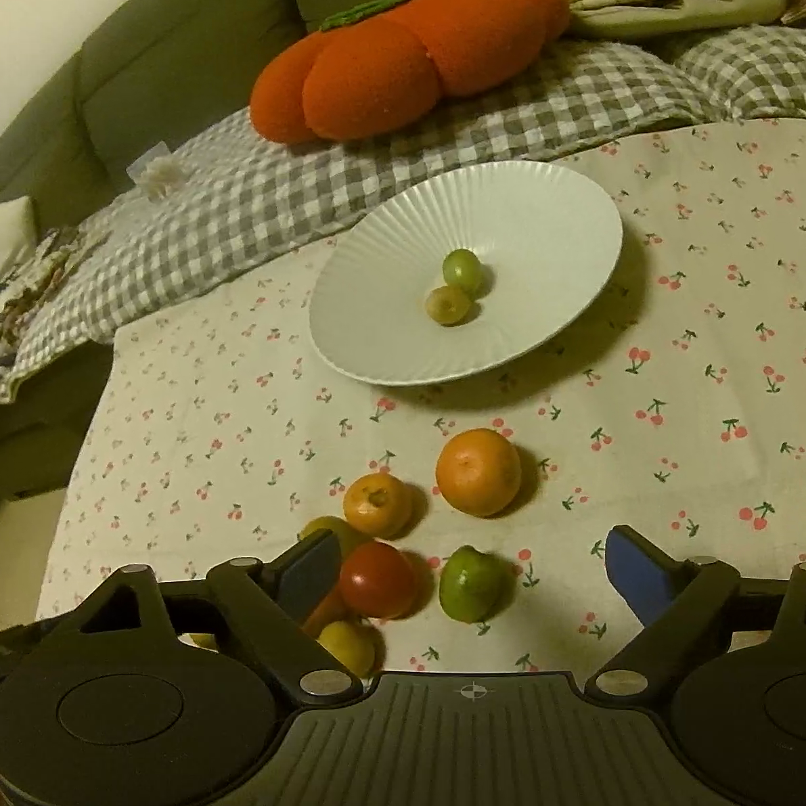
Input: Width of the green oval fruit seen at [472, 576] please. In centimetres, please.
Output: Approx. 3 centimeters
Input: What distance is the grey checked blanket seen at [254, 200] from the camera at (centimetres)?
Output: Approx. 46 centimeters
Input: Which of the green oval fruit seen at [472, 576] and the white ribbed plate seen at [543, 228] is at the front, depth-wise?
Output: The green oval fruit
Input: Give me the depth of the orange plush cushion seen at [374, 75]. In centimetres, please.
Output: Approx. 36 centimeters
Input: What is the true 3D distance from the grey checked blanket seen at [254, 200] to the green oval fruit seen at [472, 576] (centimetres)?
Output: Approx. 45 centimeters
